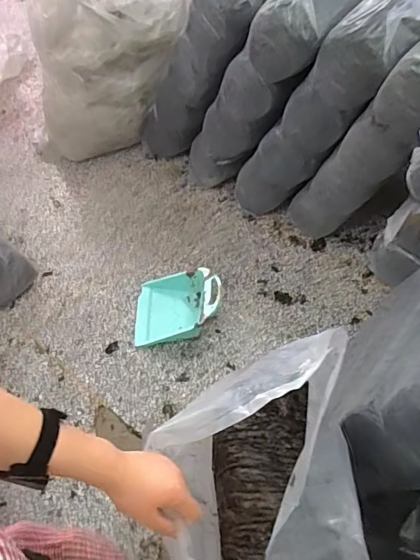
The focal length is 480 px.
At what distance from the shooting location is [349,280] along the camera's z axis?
66.67 inches

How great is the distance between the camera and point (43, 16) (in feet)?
5.33

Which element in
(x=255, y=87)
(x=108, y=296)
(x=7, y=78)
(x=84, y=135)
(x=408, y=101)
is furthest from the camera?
(x=7, y=78)

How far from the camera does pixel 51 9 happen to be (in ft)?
5.18

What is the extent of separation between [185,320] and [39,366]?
49.4 cm

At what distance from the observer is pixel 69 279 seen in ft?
5.47

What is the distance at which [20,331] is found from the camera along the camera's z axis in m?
1.54

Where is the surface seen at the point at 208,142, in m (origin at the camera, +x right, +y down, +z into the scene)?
(-0.016, -0.495, 1.775)

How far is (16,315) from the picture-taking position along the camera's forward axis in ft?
5.15

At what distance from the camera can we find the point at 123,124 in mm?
1856

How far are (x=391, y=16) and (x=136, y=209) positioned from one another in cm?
105.3

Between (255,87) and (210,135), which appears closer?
(255,87)

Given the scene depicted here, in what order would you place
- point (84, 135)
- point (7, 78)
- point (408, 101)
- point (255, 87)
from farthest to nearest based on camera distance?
point (7, 78), point (84, 135), point (255, 87), point (408, 101)

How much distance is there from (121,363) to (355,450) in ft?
2.65

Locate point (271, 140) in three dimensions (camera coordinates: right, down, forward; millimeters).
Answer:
(188, -447, 1588)

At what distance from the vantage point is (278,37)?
1.33 metres

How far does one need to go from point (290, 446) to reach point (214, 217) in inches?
46.37

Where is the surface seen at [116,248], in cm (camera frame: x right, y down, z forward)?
(-35.3, -11.3, 174.8)

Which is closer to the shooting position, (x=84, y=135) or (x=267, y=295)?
(x=267, y=295)

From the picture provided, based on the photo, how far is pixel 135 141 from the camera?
1.98 m

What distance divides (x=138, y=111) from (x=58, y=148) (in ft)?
1.27

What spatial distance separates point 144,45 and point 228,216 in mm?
652

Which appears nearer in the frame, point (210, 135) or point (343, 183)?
point (343, 183)
